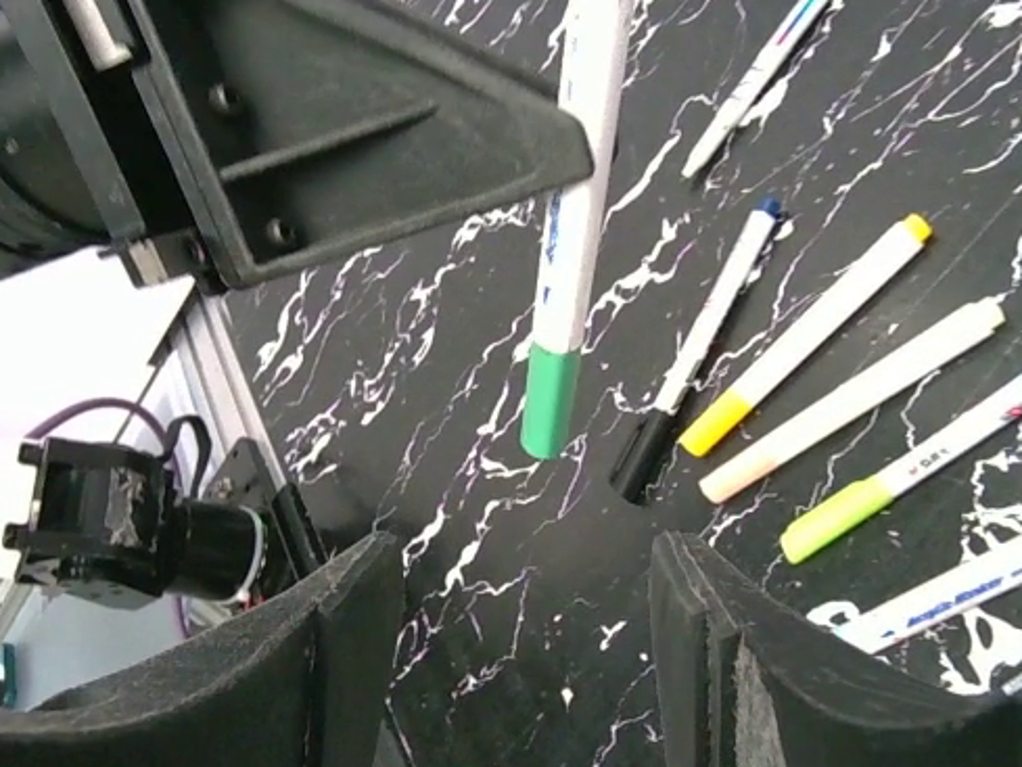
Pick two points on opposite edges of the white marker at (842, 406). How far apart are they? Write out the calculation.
Real size ~ 12.2 cm
Edges: (706, 493), (998, 307)
Size in the image = sqrt((998 - 706)**2 + (493 - 307)**2) = 346 px
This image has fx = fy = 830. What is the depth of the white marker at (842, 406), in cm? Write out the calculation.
Depth = focal length * real size / size in the image = 830 * 12.2 / 346 = 29.3 cm
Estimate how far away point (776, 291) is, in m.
0.34
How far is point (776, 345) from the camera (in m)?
0.32
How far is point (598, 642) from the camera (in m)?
0.35
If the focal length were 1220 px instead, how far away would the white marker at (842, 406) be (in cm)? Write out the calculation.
Depth = focal length * real size / size in the image = 1220 * 12.2 / 346 = 43.0 cm
